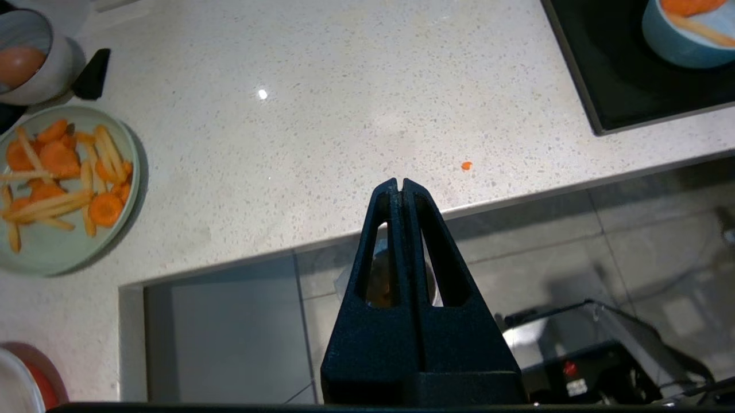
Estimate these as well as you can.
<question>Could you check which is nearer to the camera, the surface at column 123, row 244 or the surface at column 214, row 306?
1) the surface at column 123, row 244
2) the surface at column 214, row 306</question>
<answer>1</answer>
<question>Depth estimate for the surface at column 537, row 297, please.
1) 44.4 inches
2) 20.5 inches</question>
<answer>1</answer>
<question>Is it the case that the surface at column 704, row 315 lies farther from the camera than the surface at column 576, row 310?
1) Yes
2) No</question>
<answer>1</answer>
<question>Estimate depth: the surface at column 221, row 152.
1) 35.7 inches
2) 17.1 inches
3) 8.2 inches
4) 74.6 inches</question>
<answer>2</answer>
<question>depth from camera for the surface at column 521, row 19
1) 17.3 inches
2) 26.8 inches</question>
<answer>1</answer>
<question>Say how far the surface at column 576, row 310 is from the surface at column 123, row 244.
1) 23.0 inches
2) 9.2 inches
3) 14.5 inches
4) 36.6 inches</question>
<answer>4</answer>
